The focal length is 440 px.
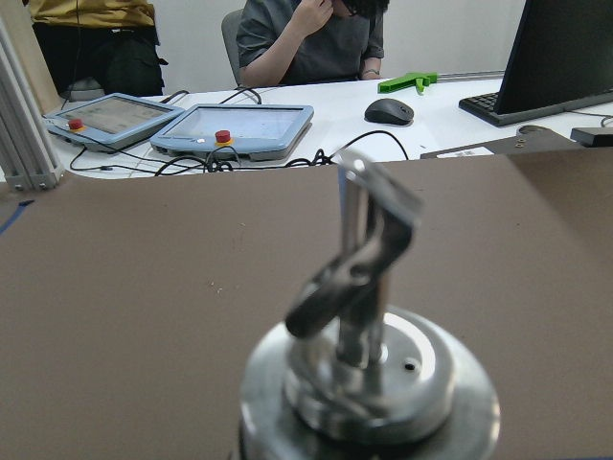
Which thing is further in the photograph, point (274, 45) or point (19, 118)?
point (274, 45)

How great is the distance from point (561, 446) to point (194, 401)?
23.7 cm

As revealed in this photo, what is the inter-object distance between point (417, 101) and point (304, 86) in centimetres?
31.8

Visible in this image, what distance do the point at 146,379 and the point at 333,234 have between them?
0.734 ft

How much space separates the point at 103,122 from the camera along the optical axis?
3.257ft

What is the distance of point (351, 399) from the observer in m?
0.169

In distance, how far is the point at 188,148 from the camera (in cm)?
84.7

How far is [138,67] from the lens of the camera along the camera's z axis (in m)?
1.335

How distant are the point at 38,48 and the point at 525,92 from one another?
118.2 cm

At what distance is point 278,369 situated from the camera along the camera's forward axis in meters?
0.195

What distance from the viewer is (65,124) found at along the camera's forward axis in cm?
98.9

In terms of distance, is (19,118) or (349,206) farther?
(19,118)

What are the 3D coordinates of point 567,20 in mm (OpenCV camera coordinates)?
(318, -254, 539)

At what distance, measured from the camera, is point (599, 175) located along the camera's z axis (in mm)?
517

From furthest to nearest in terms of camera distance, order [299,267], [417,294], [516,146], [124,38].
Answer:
[124,38]
[516,146]
[299,267]
[417,294]

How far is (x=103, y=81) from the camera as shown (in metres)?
1.421

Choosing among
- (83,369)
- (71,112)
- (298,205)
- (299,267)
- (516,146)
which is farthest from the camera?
(71,112)

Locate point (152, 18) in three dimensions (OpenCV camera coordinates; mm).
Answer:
(-544, -738, 1554)

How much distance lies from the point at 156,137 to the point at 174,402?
69.3 centimetres

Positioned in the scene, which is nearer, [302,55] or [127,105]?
[127,105]

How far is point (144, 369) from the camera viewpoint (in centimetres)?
33.6

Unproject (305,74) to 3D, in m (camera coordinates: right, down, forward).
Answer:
(-0.007, -0.442, 1.268)

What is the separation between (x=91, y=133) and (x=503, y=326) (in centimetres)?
89.3
